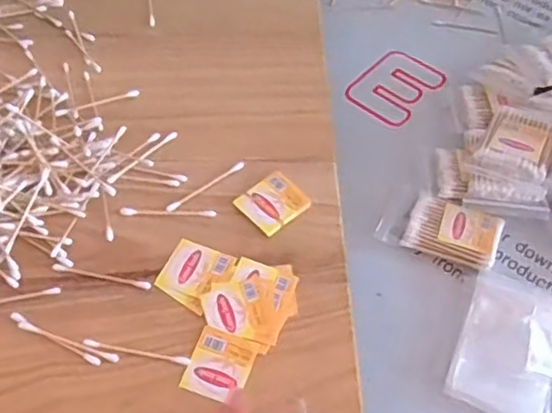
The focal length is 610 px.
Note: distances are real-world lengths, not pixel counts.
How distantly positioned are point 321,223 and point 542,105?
9.38 inches

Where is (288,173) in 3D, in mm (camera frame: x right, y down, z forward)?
(10, -26, 475)

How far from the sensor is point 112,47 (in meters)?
0.551

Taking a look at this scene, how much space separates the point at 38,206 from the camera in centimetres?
44.5

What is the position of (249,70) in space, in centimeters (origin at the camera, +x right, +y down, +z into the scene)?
(-2.4, -12.2, 54.1)

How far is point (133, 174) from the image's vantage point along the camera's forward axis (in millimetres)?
467

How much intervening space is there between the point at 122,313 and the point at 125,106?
186 millimetres

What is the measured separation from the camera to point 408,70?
24.34 inches

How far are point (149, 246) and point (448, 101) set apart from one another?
12.83 inches

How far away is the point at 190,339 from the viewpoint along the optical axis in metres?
0.400

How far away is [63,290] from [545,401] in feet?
1.135

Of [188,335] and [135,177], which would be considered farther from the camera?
[135,177]

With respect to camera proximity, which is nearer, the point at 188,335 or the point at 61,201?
the point at 188,335

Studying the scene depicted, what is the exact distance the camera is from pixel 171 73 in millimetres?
537

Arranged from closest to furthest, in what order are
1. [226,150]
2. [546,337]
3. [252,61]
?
1. [546,337]
2. [226,150]
3. [252,61]

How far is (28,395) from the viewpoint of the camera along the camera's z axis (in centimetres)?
37.9

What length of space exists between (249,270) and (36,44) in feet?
1.000

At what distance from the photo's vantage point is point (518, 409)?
425mm

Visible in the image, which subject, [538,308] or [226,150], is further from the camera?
[226,150]

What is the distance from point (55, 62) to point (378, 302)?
1.141 ft

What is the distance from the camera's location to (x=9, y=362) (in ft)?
1.272

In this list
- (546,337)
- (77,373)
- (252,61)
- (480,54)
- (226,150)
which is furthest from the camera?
(480,54)

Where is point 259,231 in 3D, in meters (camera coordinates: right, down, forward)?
(-0.012, 0.018, 0.444)
